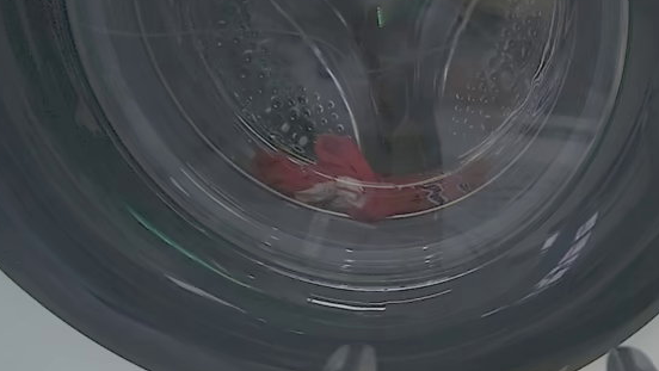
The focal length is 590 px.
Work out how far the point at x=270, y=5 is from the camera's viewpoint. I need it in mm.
402 mm
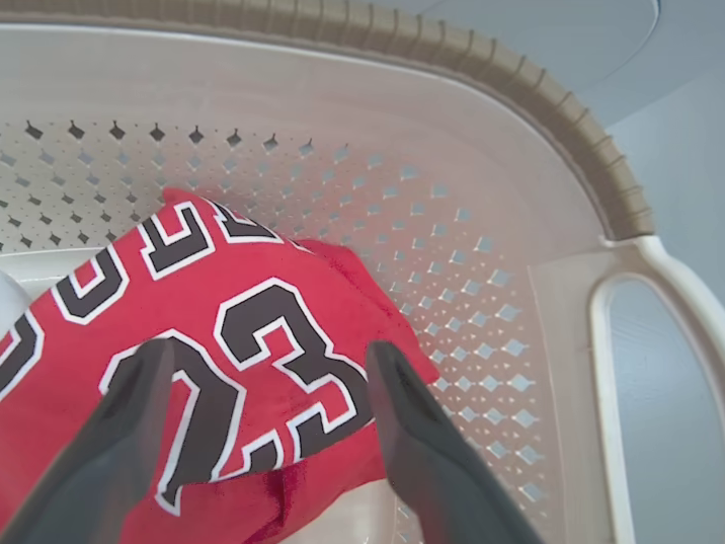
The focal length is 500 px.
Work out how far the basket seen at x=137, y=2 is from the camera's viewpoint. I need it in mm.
115 mm
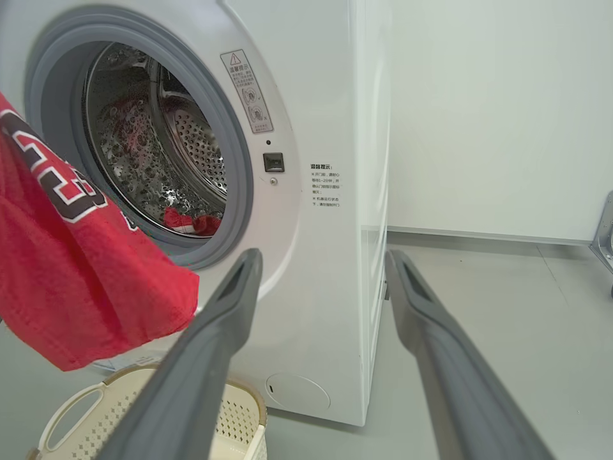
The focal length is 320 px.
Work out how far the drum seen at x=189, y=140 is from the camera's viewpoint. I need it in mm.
801 mm
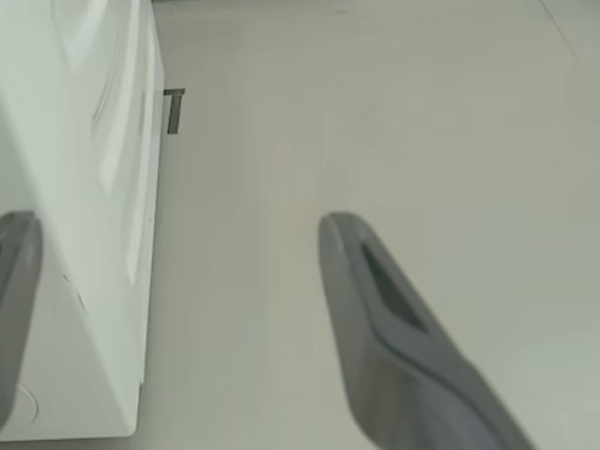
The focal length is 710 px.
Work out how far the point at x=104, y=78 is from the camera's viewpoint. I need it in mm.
476 mm
